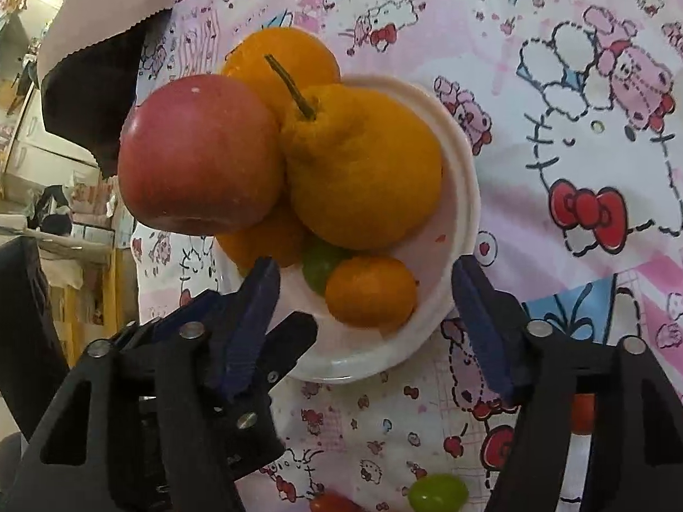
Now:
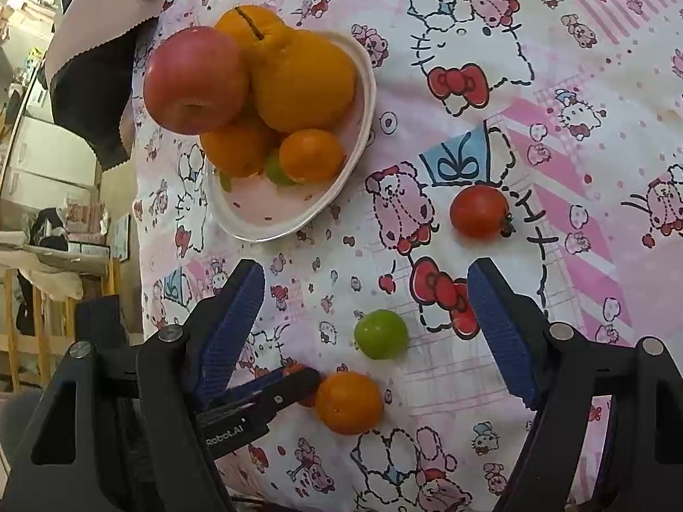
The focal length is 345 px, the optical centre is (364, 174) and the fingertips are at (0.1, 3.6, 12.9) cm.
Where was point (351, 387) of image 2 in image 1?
out of view
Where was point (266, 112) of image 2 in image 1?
[308, 217]
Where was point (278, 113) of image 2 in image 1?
[327, 227]
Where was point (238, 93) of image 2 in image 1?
[265, 197]
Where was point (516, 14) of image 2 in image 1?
[669, 117]
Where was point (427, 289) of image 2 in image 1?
[499, 458]
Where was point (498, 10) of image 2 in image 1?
[647, 104]
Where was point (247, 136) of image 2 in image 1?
[279, 229]
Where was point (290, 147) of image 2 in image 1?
[341, 282]
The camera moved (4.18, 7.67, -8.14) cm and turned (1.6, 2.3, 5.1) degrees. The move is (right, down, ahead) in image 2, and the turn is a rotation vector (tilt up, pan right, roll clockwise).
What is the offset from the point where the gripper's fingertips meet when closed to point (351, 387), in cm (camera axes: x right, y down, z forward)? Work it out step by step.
Match in image 1: out of view, so can't triangulate
Depth by eye ≈ 18.5 cm
Right of the camera ≈ -0.8 cm
Down from the camera ≈ 13.3 cm
From the fingertips = (right, down, depth) − fingertips = (-0.8, 13.3, 18.5) − (0.1, 3.6, 12.9) = (-0.9, 9.7, 5.6) cm
Between the fingers? no
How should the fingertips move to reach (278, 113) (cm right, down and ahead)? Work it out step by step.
Match in image 1: (327, 227)
Lens distortion: small
Without the rotation = (327, 227) rotated by (-1.6, -2.3, -5.1) degrees = (318, 241)
Parallax in y = 241 − 113 = 128 px
Pixels from centre = 241 − 174 = 67 px
Depth = (focal length × move down − pixels from centre × move ahead) / parallax = (345 × 7.67 − 67 × (-8.14)) / 128 = (2646.15 − (-545.38)) / 128 = 3191.53 / 128 = 24.9 cm
Right of the camera ≈ -6.5 cm
Down from the camera ≈ -4.6 cm
From the fingertips = (right, down, depth) − fingertips = (-6.5, -4.6, 24.9) − (0.1, 3.6, 12.9) = (-6.6, -8.2, 12.0) cm
Between the fingers? no
